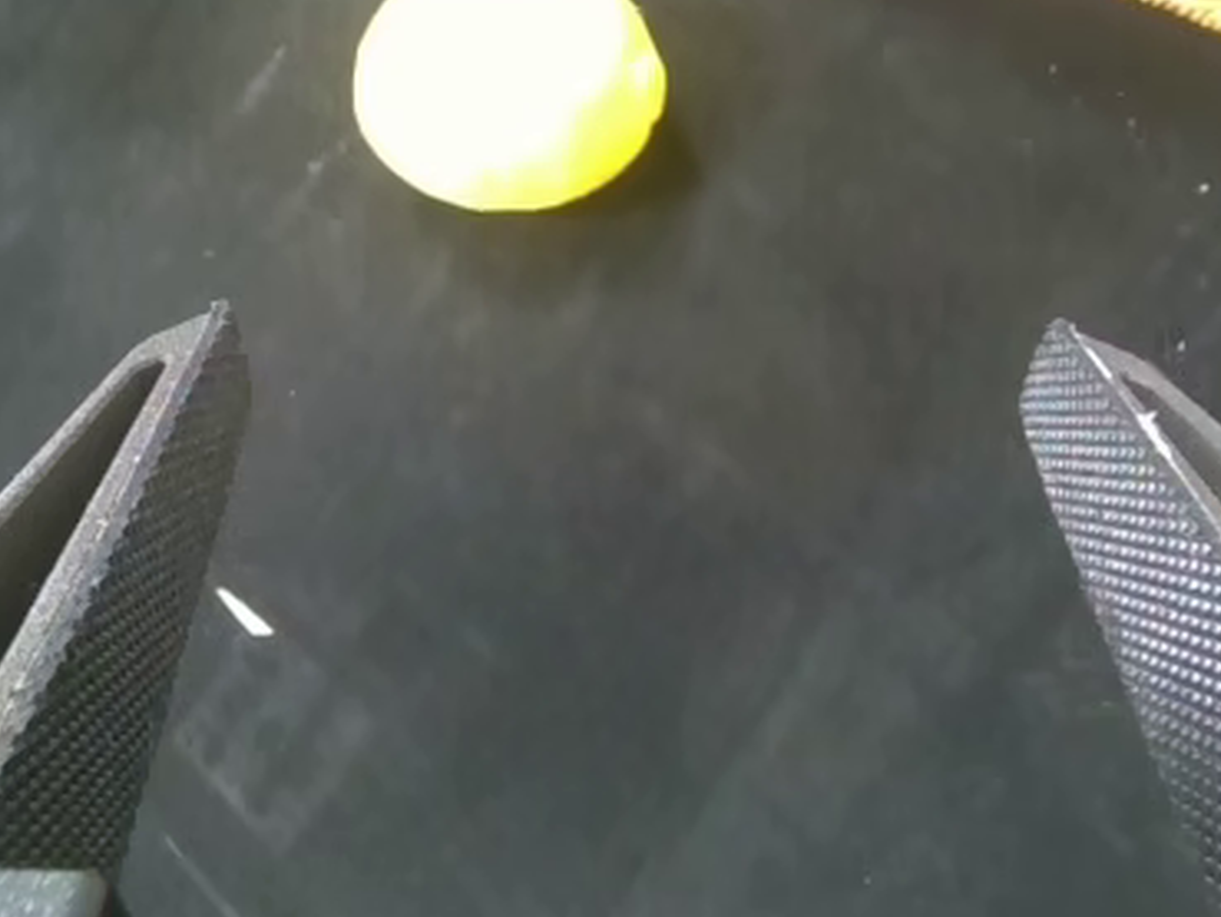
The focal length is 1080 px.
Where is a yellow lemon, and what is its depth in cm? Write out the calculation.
Pixel: (507, 57)
Edges: (355, 79), (663, 79)
Span in pixels = 663 − 355 = 308 px
True span ≈ 7.9 cm
Distance = focal length × true span ÷ span in pixels = 1080 × 7.9 ÷ 308 = 27.7 cm
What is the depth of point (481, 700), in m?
0.284
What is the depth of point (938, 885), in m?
0.239
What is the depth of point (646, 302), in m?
0.291
